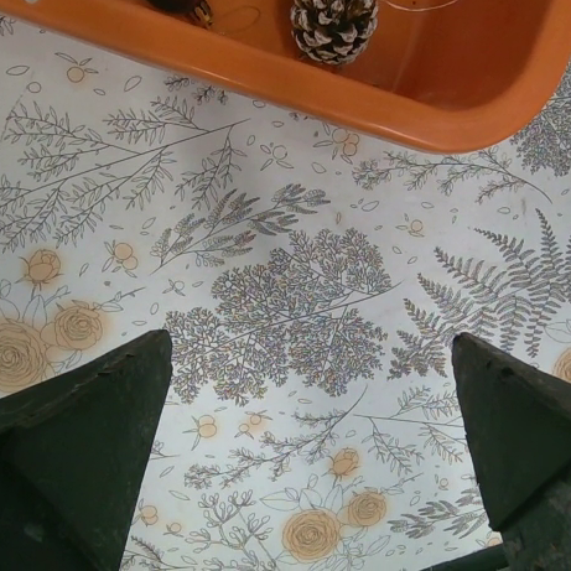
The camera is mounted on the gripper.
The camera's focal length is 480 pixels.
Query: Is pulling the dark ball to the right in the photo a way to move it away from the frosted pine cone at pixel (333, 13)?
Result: No.
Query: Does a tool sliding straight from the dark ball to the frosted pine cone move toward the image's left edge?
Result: No.
